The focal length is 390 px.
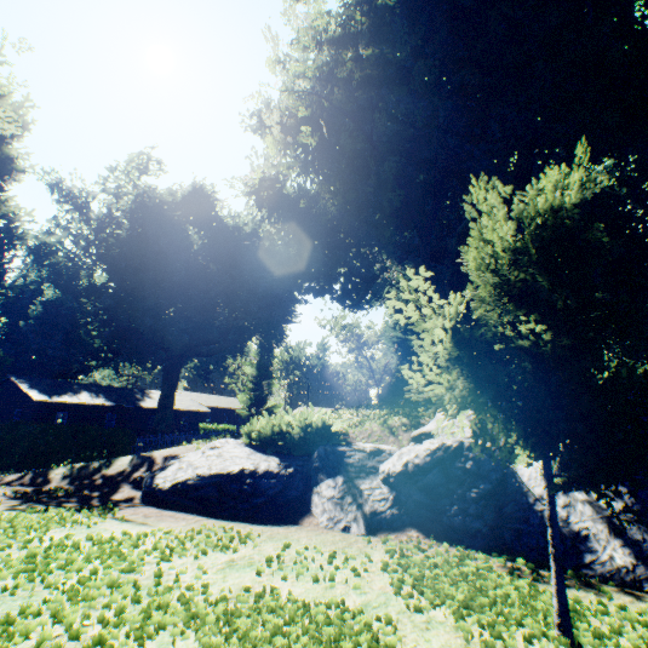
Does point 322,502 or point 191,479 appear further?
point 191,479

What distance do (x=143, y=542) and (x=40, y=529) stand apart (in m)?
1.85

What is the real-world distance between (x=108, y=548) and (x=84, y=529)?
1275 mm

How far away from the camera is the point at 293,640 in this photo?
3738mm

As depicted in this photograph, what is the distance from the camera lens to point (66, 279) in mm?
35717

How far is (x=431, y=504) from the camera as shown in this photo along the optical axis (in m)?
7.63

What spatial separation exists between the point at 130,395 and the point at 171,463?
40.3 m

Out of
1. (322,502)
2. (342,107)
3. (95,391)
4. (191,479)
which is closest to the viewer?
(322,502)

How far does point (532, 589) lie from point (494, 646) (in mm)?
1719

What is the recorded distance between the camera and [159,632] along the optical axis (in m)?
3.73

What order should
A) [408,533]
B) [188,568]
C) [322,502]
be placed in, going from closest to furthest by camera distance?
[188,568]
[408,533]
[322,502]

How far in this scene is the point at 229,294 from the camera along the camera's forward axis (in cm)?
3618

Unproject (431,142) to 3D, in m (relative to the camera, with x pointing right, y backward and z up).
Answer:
(6.62, -23.24, 11.23)

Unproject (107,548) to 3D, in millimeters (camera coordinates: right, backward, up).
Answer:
(-3211, -5914, -3290)

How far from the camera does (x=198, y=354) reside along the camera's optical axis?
43.0m

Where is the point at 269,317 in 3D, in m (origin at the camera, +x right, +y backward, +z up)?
(-5.98, -42.38, 0.80)

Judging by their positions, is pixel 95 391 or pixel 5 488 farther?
pixel 95 391

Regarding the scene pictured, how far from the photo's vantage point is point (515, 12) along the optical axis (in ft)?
55.5

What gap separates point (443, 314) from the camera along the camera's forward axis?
4542 mm

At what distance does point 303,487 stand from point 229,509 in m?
1.60

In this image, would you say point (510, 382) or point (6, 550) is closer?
point (510, 382)

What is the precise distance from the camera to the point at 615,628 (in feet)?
13.9

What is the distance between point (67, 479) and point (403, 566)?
31.0 feet
